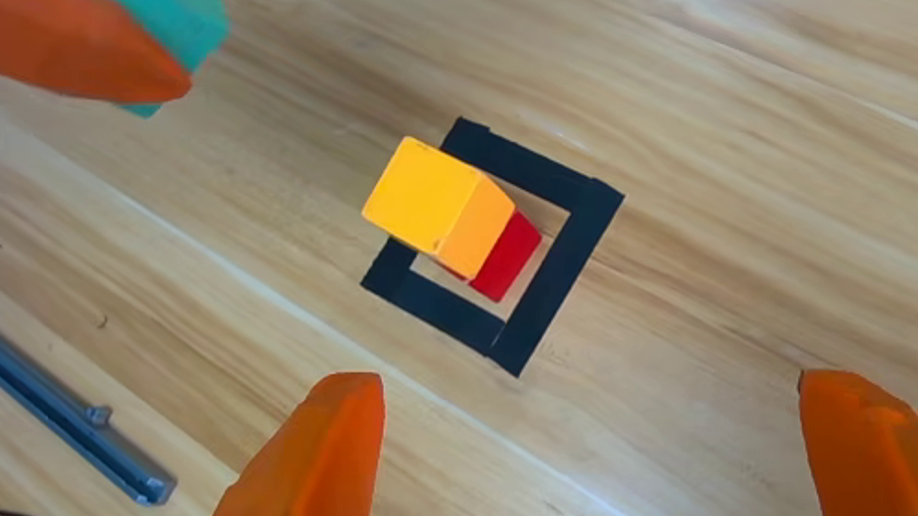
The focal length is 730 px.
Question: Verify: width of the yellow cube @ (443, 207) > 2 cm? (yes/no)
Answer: yes

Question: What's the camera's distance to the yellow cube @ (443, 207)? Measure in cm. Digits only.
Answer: 28.2

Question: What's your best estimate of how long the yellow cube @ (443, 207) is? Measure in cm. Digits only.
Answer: 5.3

